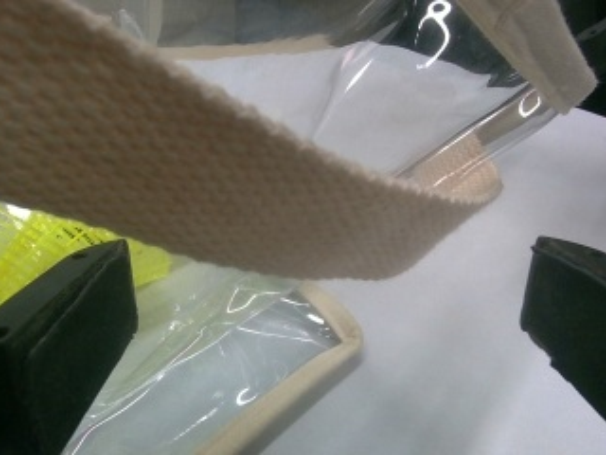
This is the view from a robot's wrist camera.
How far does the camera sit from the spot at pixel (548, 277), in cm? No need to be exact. 8 cm
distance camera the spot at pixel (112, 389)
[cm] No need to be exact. 15 cm
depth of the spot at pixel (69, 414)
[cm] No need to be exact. 7 cm
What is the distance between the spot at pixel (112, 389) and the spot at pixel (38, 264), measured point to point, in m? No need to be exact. 0.06 m
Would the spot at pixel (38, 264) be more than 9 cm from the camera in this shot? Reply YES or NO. YES
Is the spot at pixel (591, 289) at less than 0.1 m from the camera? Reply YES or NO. YES
